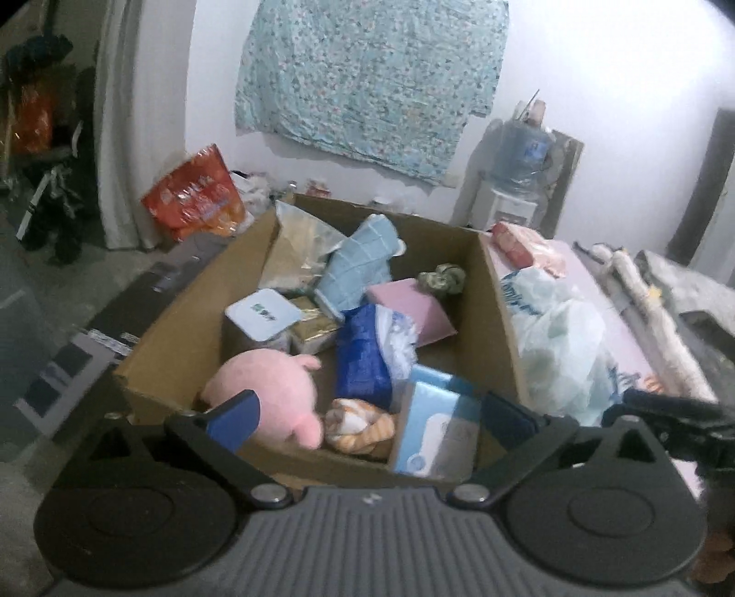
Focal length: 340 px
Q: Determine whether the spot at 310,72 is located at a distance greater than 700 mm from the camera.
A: yes
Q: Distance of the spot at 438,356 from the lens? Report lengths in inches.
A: 15.7 in
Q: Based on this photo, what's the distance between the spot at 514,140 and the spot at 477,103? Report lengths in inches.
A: 11.2 in
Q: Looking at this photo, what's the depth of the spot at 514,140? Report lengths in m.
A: 1.422 m
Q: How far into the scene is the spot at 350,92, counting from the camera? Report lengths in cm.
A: 144.1 cm
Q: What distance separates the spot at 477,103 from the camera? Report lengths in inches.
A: 57.7 in
